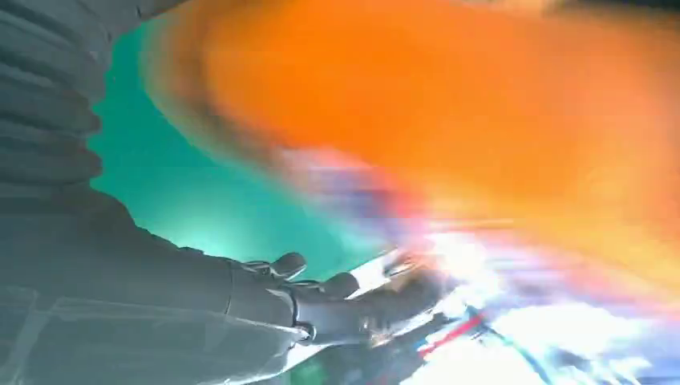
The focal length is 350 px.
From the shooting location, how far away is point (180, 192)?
37.0cm

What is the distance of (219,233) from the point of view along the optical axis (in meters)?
0.447

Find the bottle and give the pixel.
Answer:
(448, 111)

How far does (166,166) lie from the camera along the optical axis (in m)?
0.341
